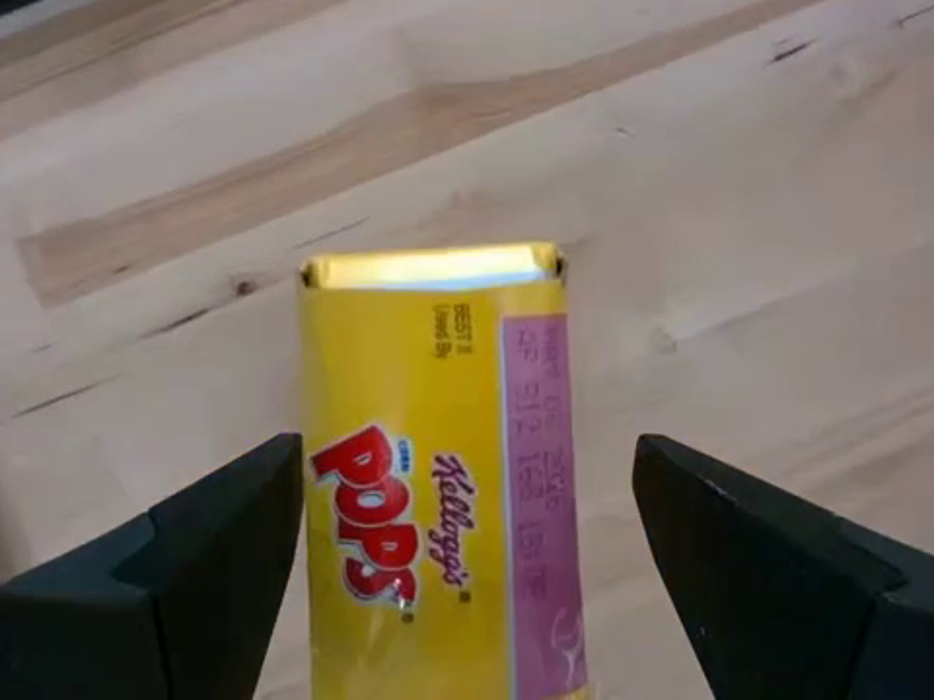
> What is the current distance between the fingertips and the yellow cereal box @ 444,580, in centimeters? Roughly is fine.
It's 3 cm.
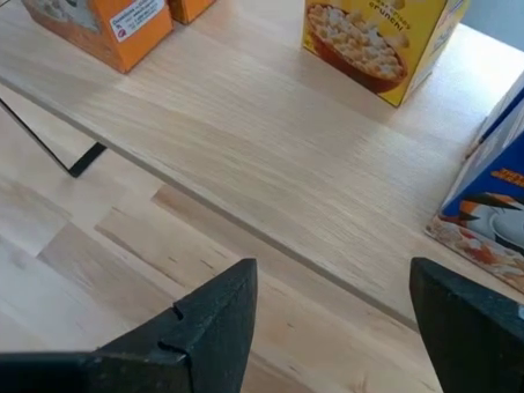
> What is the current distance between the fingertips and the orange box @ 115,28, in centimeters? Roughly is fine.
It's 17 cm.
